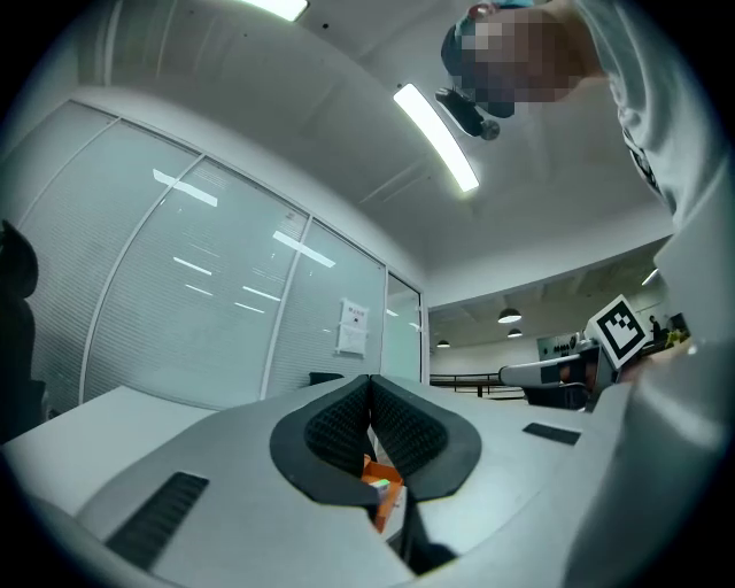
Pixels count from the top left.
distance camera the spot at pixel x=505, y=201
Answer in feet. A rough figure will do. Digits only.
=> 9
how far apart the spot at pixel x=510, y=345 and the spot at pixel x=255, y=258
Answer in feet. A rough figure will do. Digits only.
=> 26
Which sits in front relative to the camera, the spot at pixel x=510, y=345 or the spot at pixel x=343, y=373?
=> spot at pixel x=343, y=373
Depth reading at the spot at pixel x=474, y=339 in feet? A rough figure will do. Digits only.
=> 20
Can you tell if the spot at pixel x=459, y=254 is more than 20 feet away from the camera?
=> no
